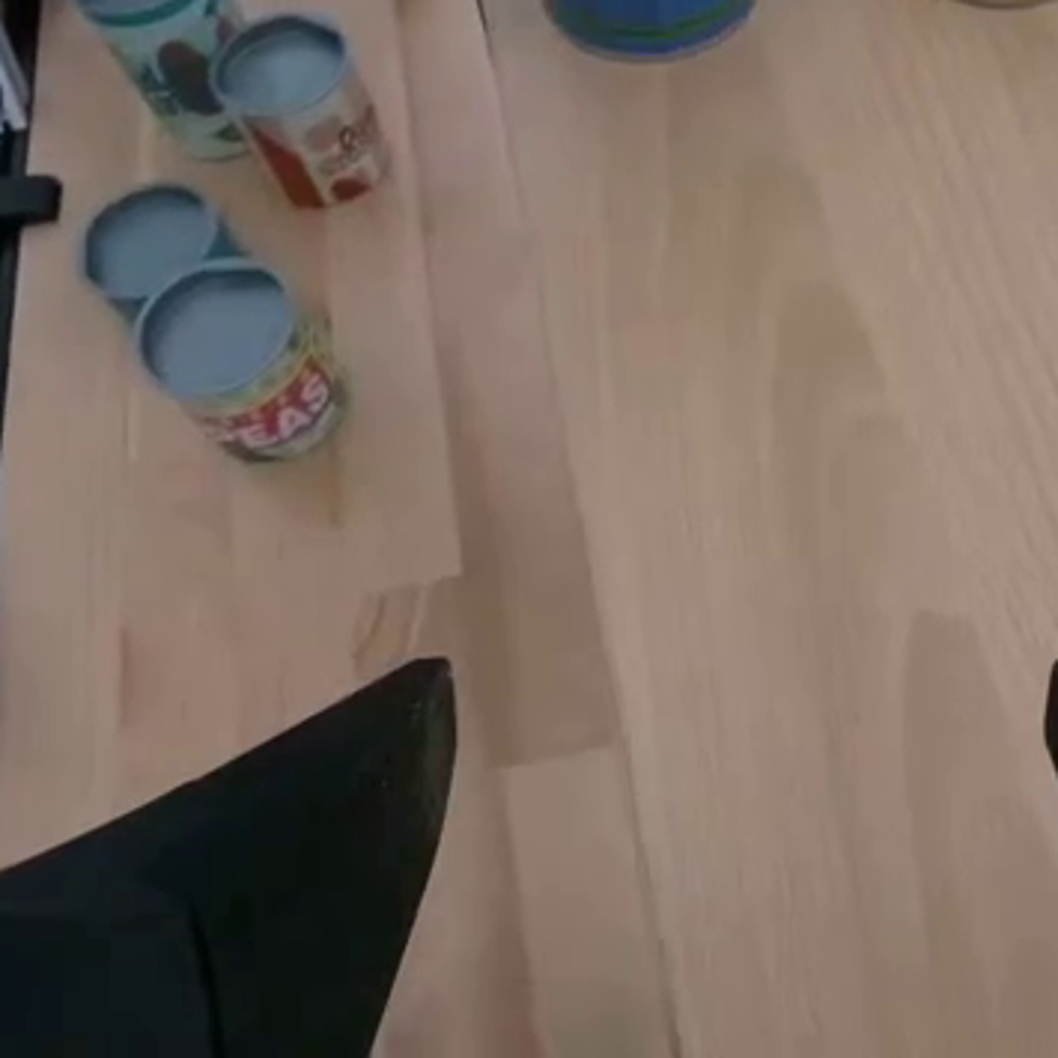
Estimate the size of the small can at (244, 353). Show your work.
Actual size ≈ 8.3 cm
Opposite edges: (172, 280), (325, 434)
Size in pixels = sqrt((325 - 172)^2 + (434 - 280)^2) = 217 px
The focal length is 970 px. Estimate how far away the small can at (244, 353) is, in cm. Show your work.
Depth = focal length * actual size / size in pixels = 970 * 8.3 / 217 = 37.1 cm
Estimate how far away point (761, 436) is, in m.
0.23
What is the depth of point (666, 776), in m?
0.20
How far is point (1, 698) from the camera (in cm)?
37.3
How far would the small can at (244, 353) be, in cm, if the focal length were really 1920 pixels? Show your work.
Depth = focal length * actual size / size in pixels = 1920 * 8.3 / 217 = 73.4 cm
